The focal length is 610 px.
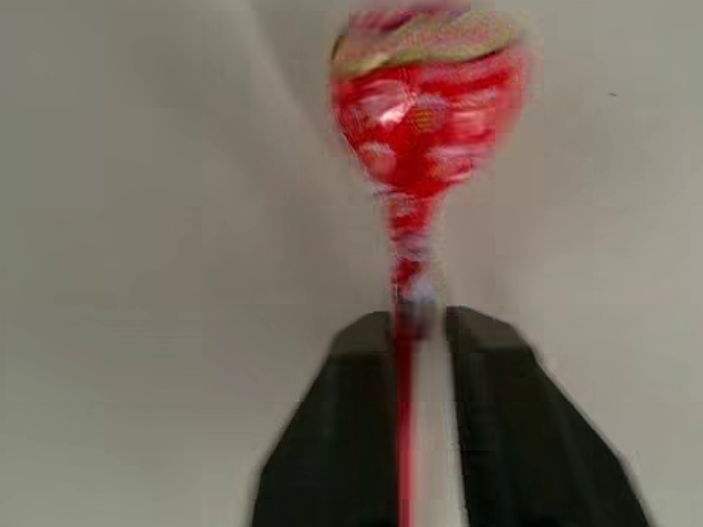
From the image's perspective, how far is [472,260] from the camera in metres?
0.10

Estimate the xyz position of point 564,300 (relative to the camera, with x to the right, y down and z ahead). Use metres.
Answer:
(0.037, 0.006, 0.103)

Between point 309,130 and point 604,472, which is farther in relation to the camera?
point 309,130

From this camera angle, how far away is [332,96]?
7.9 centimetres

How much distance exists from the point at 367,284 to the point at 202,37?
49mm

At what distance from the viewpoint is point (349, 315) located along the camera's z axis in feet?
0.33

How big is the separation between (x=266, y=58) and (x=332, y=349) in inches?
2.03

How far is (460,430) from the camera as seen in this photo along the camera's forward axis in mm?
80

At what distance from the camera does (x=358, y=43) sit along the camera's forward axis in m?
0.07

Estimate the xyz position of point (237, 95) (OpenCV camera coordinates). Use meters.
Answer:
(-0.019, -0.028, 0.102)

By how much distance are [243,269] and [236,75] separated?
0.03 meters

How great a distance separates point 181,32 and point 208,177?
0.02 meters

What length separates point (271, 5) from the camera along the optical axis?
3.99 inches

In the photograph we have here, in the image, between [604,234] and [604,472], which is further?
[604,234]

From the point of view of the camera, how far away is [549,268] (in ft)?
0.34

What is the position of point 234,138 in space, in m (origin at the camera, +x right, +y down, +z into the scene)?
(-0.019, -0.021, 0.103)

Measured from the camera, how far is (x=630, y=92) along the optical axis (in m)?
0.10

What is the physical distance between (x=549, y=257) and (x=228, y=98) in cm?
6.1

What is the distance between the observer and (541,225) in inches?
4.03
